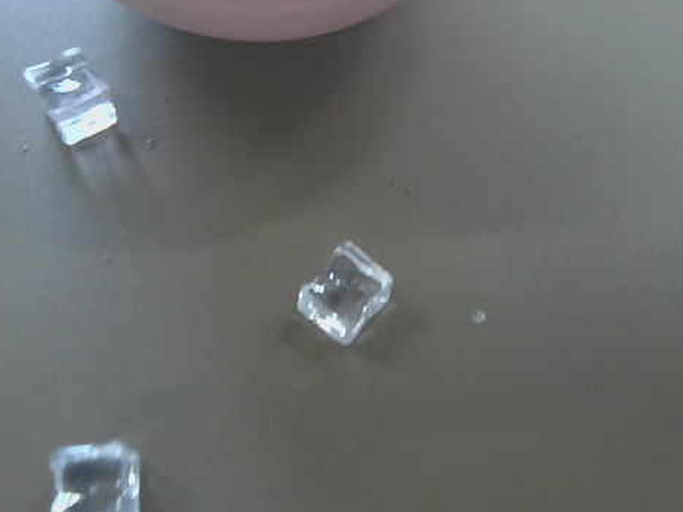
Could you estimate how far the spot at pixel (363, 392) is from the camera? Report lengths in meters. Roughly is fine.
0.19 m
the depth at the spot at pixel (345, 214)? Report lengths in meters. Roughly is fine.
0.21 m
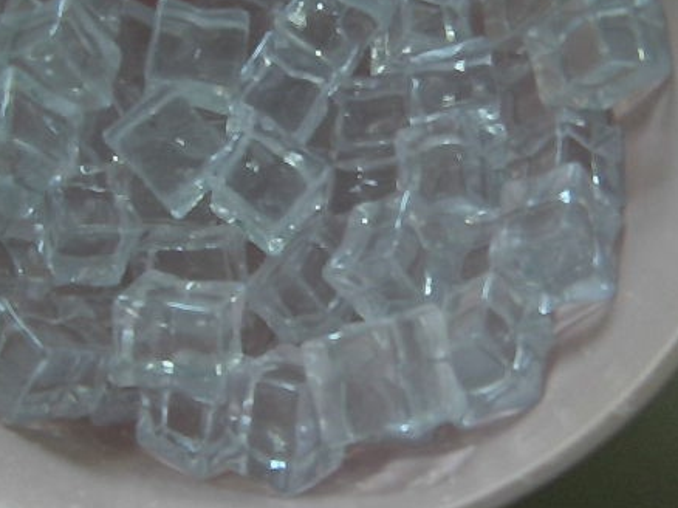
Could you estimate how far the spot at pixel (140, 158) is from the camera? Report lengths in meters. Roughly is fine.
0.17 m
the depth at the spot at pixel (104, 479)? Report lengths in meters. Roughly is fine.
0.13 m
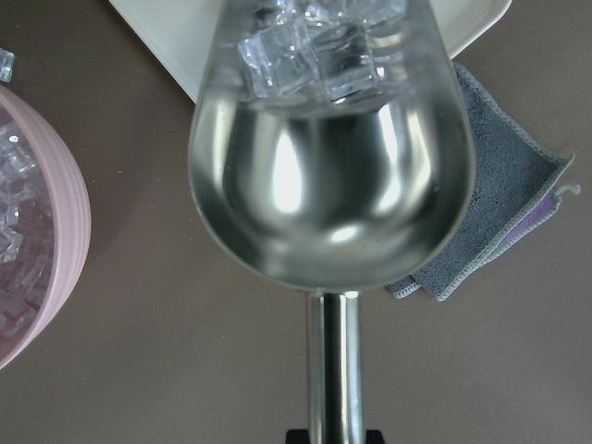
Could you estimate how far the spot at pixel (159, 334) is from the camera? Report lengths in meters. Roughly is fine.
0.33 m
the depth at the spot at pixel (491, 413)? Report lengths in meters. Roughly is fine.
0.32 m
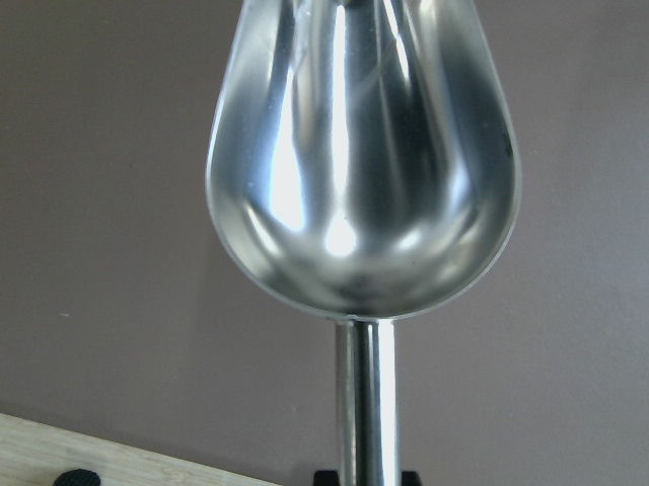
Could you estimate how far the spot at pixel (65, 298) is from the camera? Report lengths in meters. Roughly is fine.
0.36 m
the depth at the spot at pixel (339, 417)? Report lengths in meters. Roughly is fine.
0.12 m
